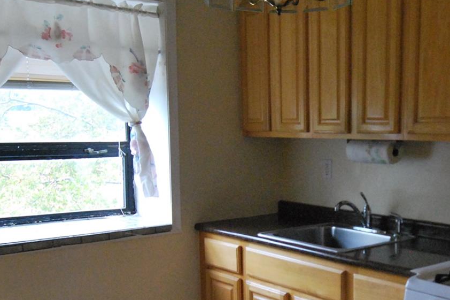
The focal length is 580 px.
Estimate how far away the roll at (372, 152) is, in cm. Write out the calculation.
Edge pixels: (345, 150), (399, 153)
Actual size ≈ 27.4 cm
Size in the image = sqrt((399 - 345)^2 + (153 - 150)^2) = 54 px
Depth = focal length * actual size / size in the image = 580 * 27.4 / 54 = 294.3 cm
